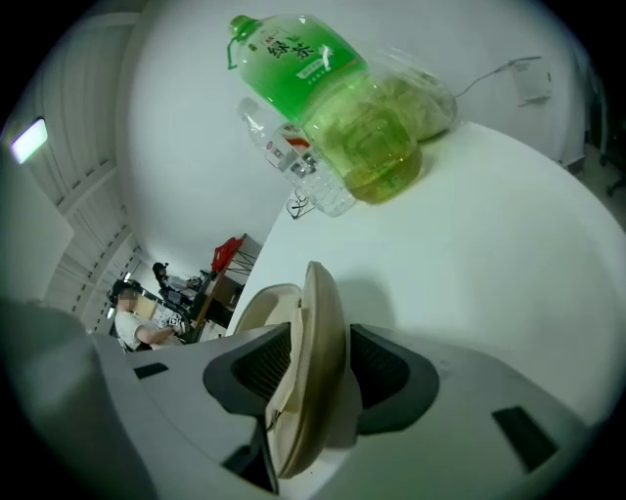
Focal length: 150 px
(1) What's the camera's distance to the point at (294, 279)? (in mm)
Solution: Approximately 237 mm.
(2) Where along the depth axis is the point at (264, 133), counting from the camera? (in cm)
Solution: Approximately 16.0 cm.
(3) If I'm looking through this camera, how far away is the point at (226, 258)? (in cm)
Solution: Approximately 130.6 cm.
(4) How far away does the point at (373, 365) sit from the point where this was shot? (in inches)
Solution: Approximately 2.9 in.
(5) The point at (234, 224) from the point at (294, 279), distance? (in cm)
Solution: Approximately 144.4 cm.
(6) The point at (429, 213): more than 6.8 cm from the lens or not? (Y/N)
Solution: Y.
